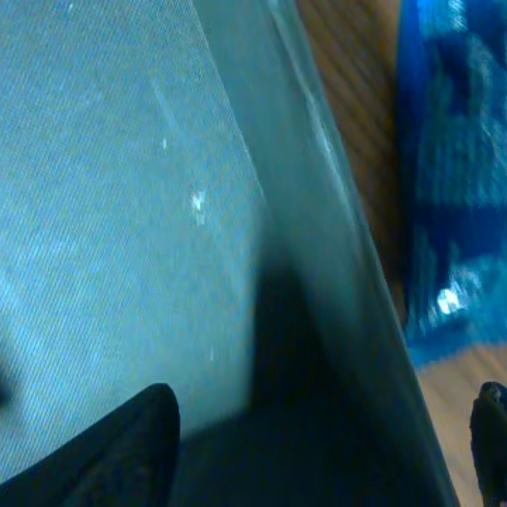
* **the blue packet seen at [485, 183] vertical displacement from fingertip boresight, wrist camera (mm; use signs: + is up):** 37
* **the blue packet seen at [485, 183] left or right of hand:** right
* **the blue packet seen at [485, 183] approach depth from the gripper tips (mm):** 47
